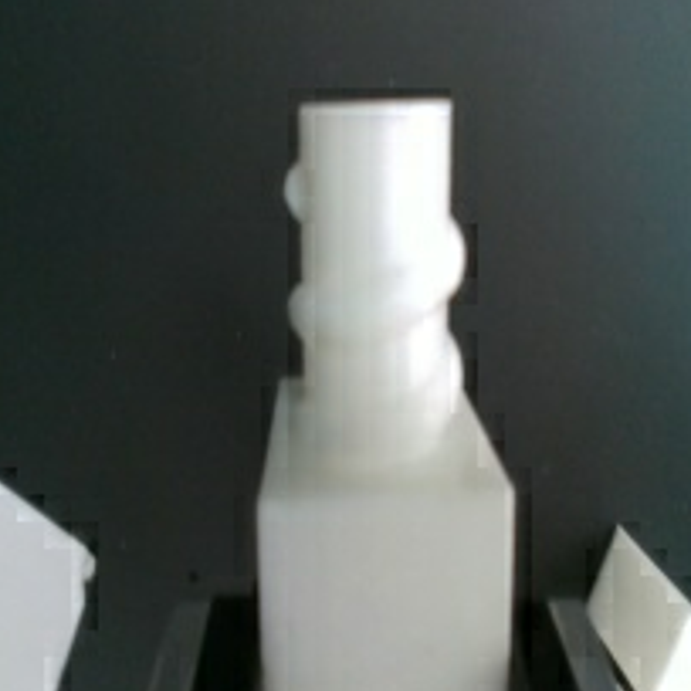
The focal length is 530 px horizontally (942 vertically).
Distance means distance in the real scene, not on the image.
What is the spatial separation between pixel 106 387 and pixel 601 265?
142 mm

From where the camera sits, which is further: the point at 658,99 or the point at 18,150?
the point at 658,99

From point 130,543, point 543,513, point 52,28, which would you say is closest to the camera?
point 52,28

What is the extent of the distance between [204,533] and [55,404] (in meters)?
0.042

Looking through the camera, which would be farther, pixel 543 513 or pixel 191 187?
pixel 543 513

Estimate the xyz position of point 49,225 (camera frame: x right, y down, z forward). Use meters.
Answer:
(-0.071, -0.016, 0.129)

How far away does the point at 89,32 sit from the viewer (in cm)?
12.4

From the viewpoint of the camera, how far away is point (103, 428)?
138mm

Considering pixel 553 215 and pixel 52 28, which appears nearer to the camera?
pixel 52 28

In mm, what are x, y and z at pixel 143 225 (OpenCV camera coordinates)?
(-50, -17, 133)

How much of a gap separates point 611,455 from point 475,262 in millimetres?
62

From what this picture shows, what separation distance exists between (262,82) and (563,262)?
92mm

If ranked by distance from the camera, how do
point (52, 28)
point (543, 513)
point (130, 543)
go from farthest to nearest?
point (543, 513), point (130, 543), point (52, 28)

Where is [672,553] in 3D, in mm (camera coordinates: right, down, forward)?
(113, 41, 185)

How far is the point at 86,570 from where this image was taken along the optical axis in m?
0.143

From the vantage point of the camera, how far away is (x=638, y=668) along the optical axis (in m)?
0.159

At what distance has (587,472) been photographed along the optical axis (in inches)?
6.79

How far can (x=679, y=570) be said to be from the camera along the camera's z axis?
0.613 feet

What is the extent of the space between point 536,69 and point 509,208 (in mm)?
22

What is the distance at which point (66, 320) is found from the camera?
0.435 ft

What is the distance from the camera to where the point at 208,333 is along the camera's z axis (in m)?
0.140

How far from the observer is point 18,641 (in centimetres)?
14.2

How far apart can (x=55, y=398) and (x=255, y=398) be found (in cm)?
4.9
